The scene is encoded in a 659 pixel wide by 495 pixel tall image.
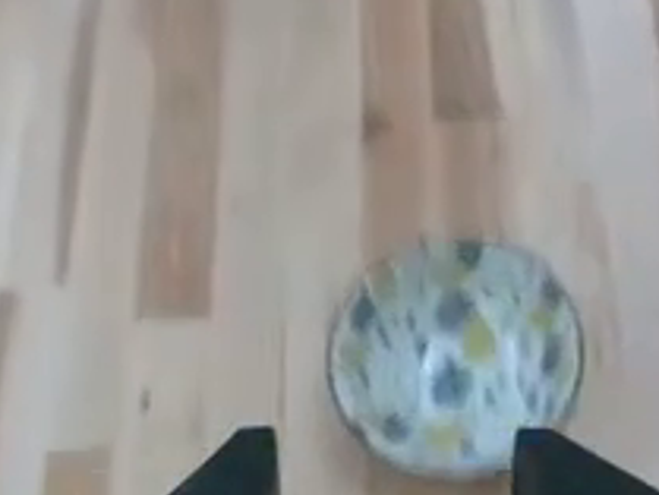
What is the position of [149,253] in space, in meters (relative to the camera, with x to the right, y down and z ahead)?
(-0.105, 0.004, 0.595)

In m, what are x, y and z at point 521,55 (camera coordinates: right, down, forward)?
(0.113, -0.113, 0.616)

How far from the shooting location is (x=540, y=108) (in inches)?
23.46

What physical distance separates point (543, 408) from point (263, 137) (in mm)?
239

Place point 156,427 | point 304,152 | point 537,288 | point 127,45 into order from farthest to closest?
point 127,45 > point 304,152 > point 156,427 > point 537,288

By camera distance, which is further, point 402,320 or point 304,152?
point 304,152

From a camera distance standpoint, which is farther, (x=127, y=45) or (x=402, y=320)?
(x=127, y=45)

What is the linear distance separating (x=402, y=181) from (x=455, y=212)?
37 millimetres

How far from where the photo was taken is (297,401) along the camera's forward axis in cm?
53.7

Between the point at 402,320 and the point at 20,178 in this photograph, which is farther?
the point at 20,178

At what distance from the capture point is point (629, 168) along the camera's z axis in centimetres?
56.9

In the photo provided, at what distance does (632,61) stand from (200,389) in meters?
0.31

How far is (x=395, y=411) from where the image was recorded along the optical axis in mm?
512

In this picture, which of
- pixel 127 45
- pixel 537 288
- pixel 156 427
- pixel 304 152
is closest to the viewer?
pixel 537 288

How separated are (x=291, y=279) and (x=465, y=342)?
106 millimetres

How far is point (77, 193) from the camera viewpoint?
0.62 metres

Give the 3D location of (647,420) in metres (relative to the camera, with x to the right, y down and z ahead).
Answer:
(0.155, 0.085, 0.502)

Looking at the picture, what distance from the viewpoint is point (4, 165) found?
644mm

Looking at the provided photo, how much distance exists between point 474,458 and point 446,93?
230 mm

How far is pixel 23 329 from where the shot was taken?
1.924 ft

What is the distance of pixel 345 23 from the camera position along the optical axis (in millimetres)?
650

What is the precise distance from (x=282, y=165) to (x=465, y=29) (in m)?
0.14

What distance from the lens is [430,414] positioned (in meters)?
0.51
